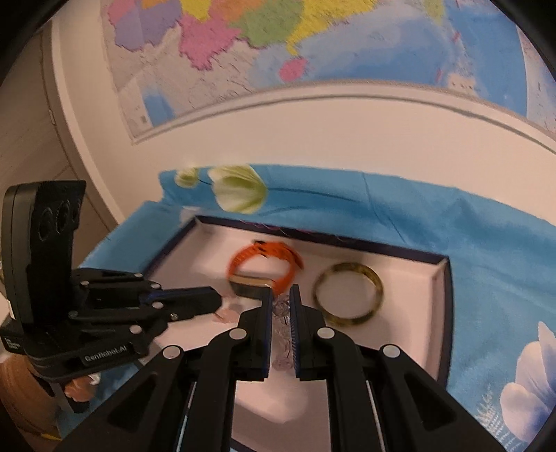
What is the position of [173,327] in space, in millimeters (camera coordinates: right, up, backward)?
(-108, -88, -185)

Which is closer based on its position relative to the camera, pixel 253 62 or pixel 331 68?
pixel 331 68

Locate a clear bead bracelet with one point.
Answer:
[282, 325]

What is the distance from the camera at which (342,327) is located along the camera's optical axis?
155 mm

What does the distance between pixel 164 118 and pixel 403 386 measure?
49.8 cm

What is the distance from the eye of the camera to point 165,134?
1.214ft

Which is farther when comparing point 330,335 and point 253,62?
point 253,62

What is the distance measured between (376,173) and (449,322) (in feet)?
0.610

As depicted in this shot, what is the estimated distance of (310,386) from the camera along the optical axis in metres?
0.127

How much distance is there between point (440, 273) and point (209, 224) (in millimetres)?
270

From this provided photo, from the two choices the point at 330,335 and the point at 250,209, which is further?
the point at 250,209

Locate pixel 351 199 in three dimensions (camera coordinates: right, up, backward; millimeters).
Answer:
(87, 50, -242)

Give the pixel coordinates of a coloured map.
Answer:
(278, 45)

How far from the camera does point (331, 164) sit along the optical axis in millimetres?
255

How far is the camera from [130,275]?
146 millimetres

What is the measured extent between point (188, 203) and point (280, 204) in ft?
0.789

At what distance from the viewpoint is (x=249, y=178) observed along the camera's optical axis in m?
0.314

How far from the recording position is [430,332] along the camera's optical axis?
0.129m

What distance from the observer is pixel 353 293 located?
175 millimetres
